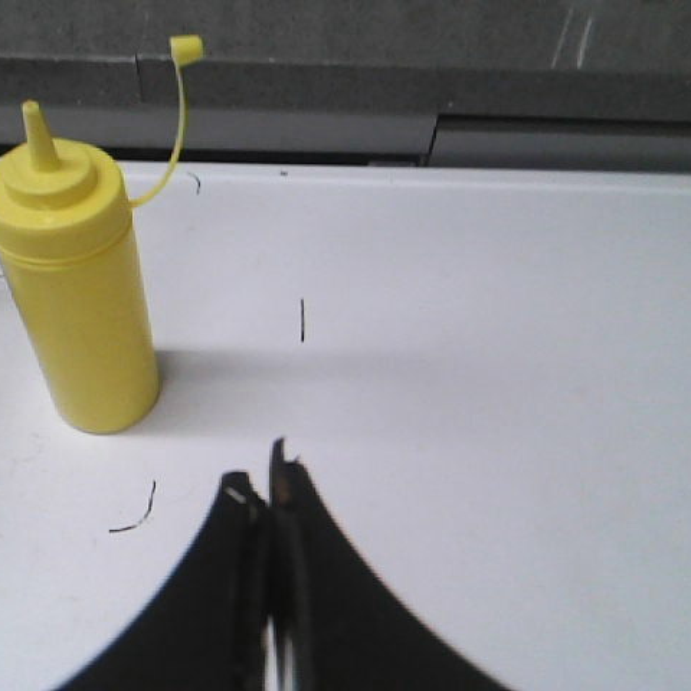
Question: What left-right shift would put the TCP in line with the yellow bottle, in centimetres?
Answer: Left by 8.5 cm.

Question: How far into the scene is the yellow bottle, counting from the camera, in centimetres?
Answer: 29.2 cm.

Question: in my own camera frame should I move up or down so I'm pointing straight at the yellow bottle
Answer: Up.

